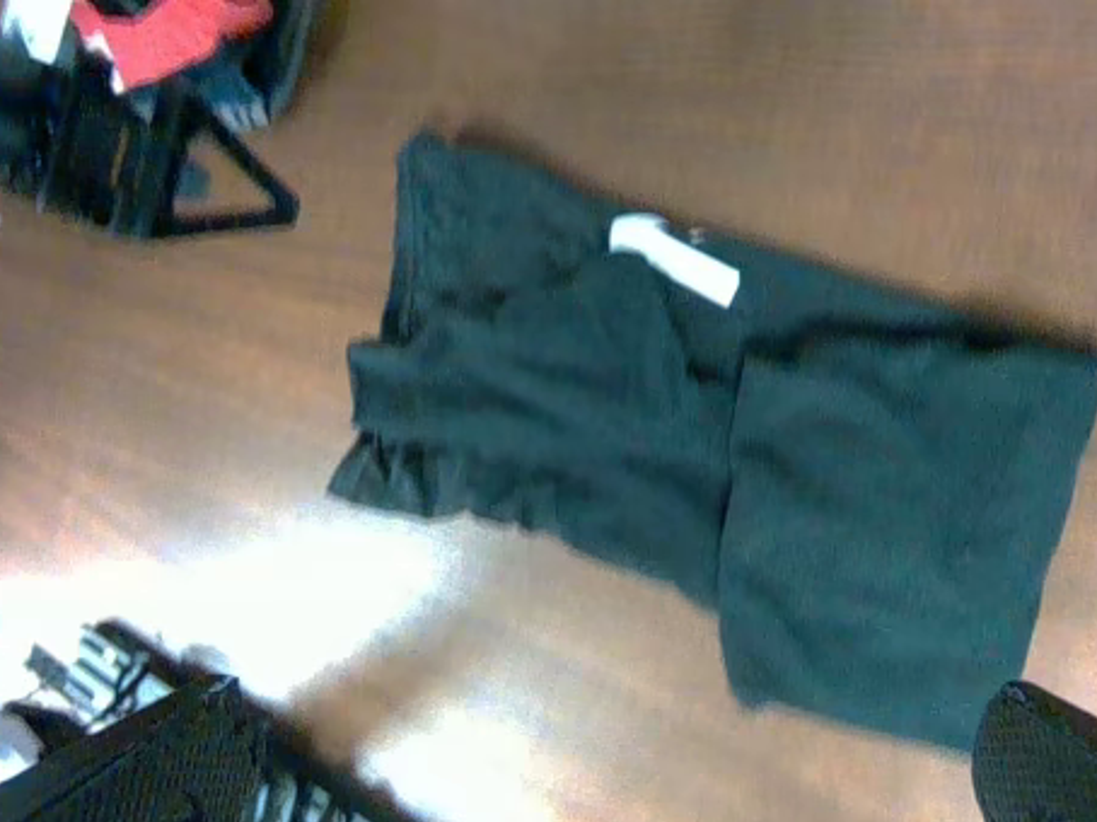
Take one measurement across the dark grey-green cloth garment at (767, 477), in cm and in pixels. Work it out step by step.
Physical span ≈ 37.2 cm
Endpoints: (364, 341), (1044, 571)
Span in pixels = √((1044 - 364)² + (571 - 341)²) = 718 px
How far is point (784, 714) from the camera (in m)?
0.395
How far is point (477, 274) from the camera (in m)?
0.482
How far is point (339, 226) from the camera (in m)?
0.579
